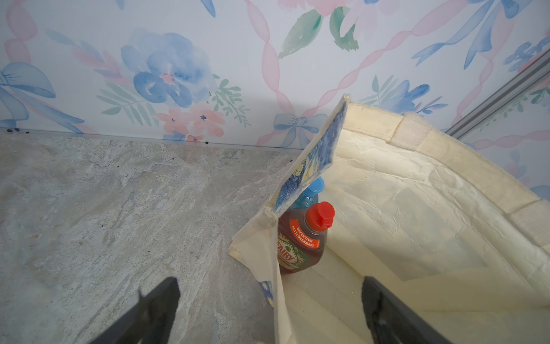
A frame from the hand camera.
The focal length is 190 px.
Checking the red cap against the blue bottle at (308,198), the farther from the camera turns out to be the blue bottle.
The width across the red cap works out to 3.3 centimetres.
